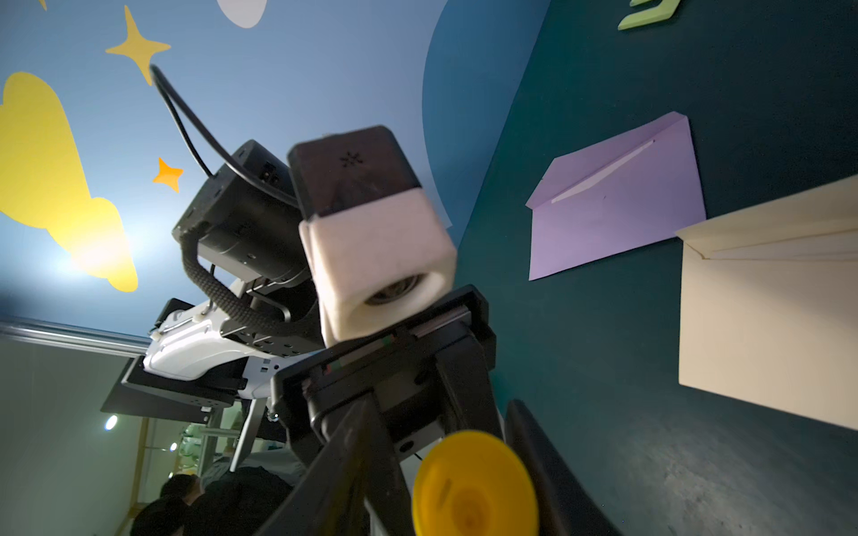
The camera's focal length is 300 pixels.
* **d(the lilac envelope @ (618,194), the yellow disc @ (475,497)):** 354 millimeters
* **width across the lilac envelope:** 129 millimeters
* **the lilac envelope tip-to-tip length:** 211 millimeters
